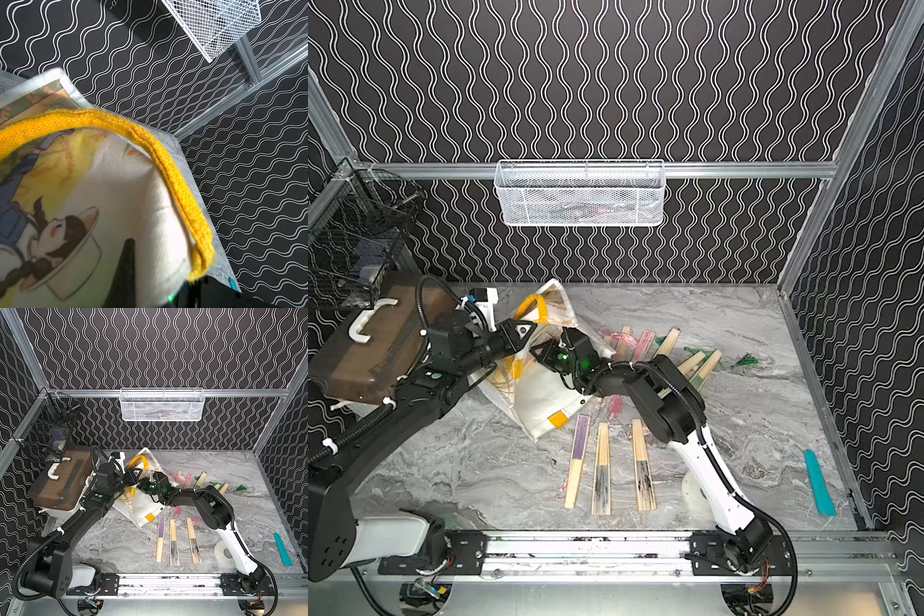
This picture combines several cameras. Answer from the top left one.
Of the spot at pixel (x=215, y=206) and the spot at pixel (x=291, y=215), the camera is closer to the spot at pixel (x=291, y=215).
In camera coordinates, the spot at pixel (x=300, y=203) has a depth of 25 inches.
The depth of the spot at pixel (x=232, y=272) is 26 inches.
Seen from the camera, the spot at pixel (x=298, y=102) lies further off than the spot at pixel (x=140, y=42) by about 9 inches.
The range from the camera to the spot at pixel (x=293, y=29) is 23 inches.
